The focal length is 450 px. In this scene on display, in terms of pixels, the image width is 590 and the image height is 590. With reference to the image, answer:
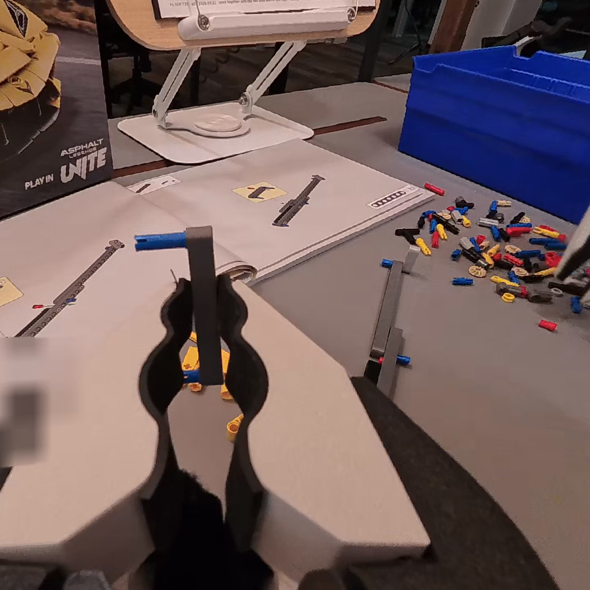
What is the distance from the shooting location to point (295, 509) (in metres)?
0.07

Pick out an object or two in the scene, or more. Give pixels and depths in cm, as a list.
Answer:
- white metal stand (269, 25): 47.1 cm
- matte grey table (517, 441): 26.9 cm
- blue plastic bin (517, 115): 52.0 cm
- long grey beam assembly (388, 324): 32.2 cm
- blue pin (161, 242): 13.3 cm
- dark grey beam (205, 312): 14.1 cm

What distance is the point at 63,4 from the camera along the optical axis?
35.0cm

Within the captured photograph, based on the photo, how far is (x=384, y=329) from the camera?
31.7 centimetres

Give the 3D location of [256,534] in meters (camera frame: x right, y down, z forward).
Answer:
(-0.007, 0.039, 0.070)

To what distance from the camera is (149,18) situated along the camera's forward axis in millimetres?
407

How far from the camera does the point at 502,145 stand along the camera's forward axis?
53.9 centimetres

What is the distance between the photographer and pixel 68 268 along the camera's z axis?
31.3cm

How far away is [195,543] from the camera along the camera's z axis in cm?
18.1

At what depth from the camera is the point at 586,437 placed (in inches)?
11.07

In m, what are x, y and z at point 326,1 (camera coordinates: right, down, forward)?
(0.021, -0.308, 0.532)
